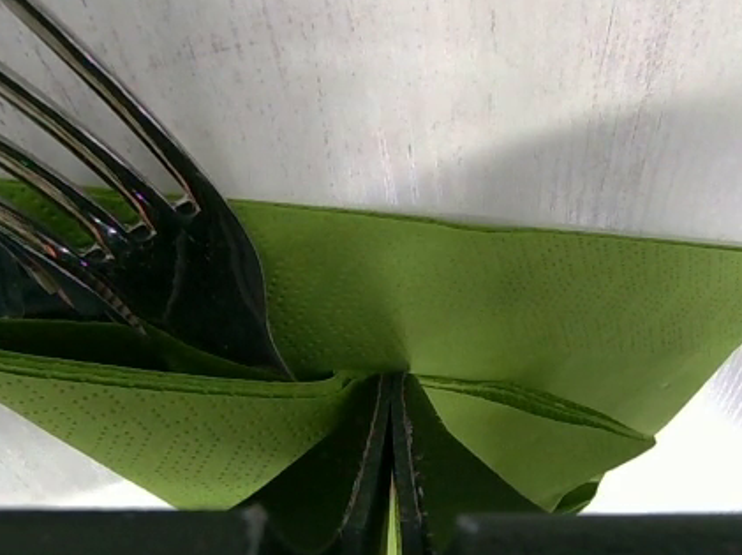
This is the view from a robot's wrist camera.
If someone accidentally deleted half the image and the part of the napkin near 534,303 survived, which half went, left or right?
left
If the camera pans right, will the utensils near 215,273 drift toward the middle of the frame?
no
